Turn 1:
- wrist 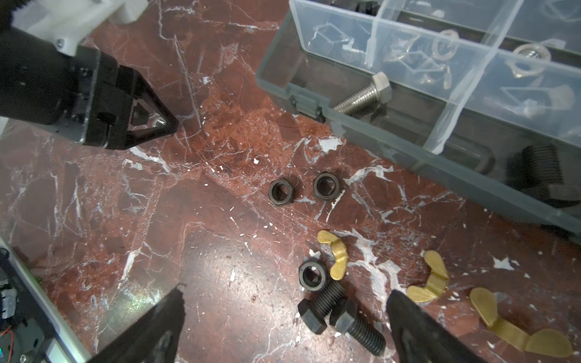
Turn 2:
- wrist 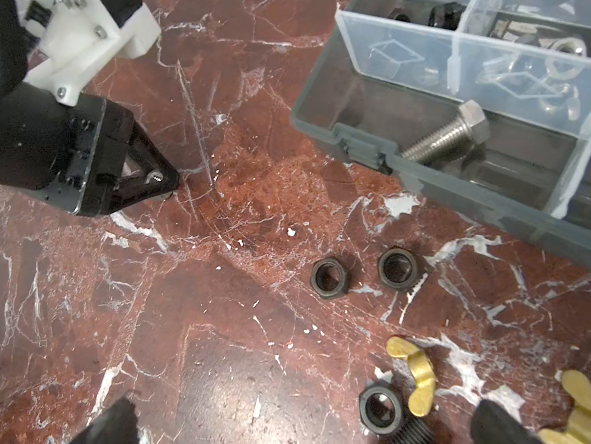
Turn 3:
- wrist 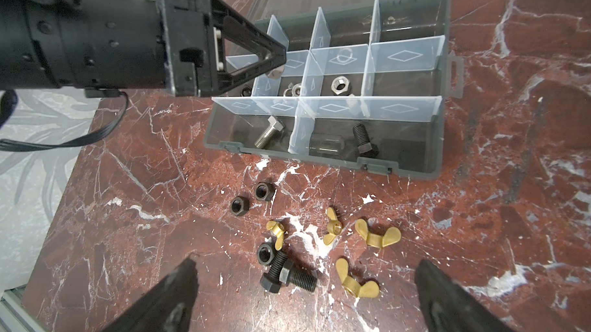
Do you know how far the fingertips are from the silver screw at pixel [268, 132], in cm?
Approximately 23.8 centimetres.
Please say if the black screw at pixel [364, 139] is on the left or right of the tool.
Right.
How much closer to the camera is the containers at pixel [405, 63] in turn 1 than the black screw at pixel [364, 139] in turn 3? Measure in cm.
9.8 centimetres.
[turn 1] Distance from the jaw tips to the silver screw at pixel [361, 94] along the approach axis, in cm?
Approximately 13.1 centimetres.
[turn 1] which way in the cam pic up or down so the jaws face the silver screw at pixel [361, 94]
Up.
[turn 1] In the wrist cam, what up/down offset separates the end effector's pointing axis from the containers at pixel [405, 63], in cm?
Up: 9.4 centimetres.
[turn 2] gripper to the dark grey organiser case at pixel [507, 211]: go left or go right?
Right.
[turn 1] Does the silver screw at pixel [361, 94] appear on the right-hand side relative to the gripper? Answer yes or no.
Yes.
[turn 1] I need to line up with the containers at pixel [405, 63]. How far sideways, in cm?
Right: 9.8 centimetres.
